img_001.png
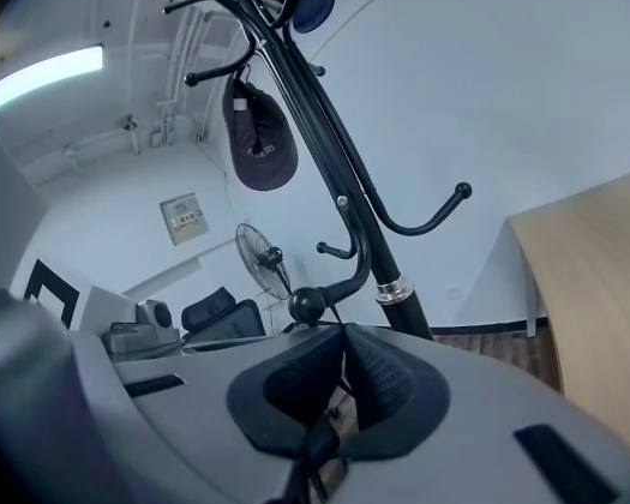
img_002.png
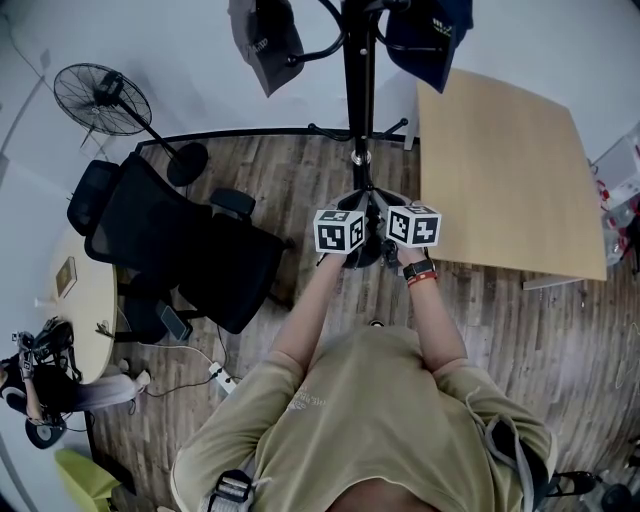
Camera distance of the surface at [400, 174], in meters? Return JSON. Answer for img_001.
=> {"estimate_m": 0.86}
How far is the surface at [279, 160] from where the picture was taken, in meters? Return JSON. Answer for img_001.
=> {"estimate_m": 0.37}
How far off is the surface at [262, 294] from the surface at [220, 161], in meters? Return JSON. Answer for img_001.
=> {"estimate_m": 1.94}
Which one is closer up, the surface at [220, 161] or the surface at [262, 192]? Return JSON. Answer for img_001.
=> {"estimate": "surface at [262, 192]"}
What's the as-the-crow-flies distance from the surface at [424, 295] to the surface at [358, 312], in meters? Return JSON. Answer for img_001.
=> {"estimate_m": 0.72}
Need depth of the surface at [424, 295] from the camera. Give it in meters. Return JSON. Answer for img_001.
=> {"estimate_m": 1.09}
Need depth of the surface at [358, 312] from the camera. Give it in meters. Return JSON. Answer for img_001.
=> {"estimate_m": 1.67}
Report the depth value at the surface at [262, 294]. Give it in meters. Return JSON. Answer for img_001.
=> {"estimate_m": 2.39}
